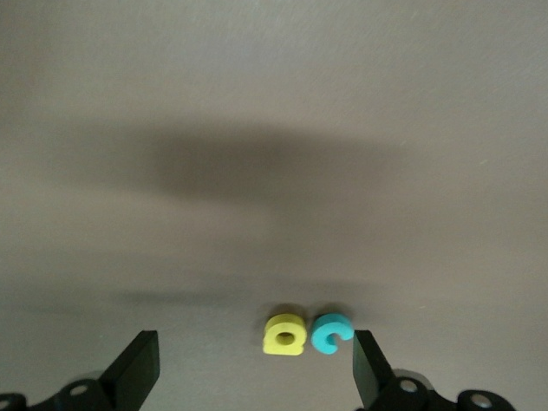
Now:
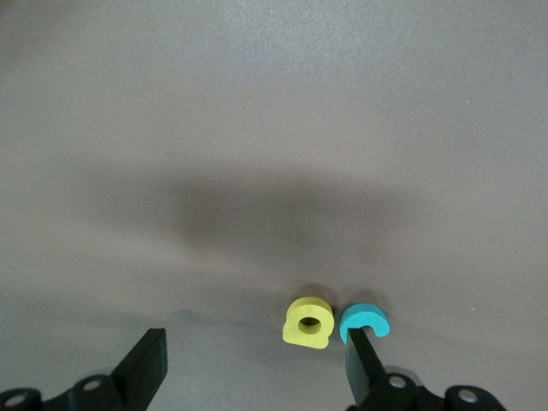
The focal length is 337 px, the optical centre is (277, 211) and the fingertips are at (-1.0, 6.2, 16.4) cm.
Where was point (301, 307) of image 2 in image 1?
[276, 325]
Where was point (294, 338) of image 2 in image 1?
[272, 350]
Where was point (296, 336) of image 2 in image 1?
[274, 348]
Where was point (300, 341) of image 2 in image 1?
[277, 351]
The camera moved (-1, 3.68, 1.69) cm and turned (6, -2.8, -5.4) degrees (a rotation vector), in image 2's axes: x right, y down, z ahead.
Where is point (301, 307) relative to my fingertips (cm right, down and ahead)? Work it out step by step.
Same point in image 1: (276, 325)
Lens distortion: small
Corrected for the turn = (276, 325) rotated by (-6, 2.8, 5.4) degrees = (280, 366)
Shift in y = 366 - 307 = 59 px
Pixels from centre = 366 - 211 = 155 px
Depth = (focal length * move down - pixels from centre * move ahead) / shift = (337 * 3.68 - 155 * 1.69) / 59 = (1240.16 - 261.95) / 59 = 978.21 / 59 = 16.6 cm
Right of the camera = (x - centre x) * depth / focal length = (301 - 277) * 16.6 / 337 = 1.2 cm
Down from the camera = (y - centre y) * depth / focal length = (307 - 211) * 16.6 / 337 = 4.7 cm
From the fingertips = (right, down, depth) - fingertips = (1.2, 4.7, 16.6) - (-1.0, 6.2, 16.4) = (2.2, -1.5, 0.2) cm
Between the fingers? maybe
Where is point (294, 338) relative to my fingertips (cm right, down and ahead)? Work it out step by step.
Same point in image 1: (272, 350)
Lens distortion: small
Corrected for the turn = (272, 350) rotated by (-6, 2.8, 5.4) degrees = (273, 393)
Shift in y = 393 - 338 = 55 px
Pixels from centre = 393 - 211 = 182 px
Depth = (focal length * move down - pixels from centre * move ahead) / shift = (337 * 3.68 - 182 * 1.69) / 55 = (1240.16 - 307.58) / 55 = 932.58 / 55 = 17.0 cm
Right of the camera = (x - centre x) * depth / focal length = (294 - 277) * 17.0 / 337 = 0.9 cm
Down from the camera = (y - centre y) * depth / focal length = (338 - 211) * 17.0 / 337 = 6.4 cm
From the fingertips = (right, down, depth) - fingertips = (0.9, 6.4, 17.0) - (-1.0, 6.2, 16.4) = (1.9, 0.2, 0.6) cm
Between the fingers? yes
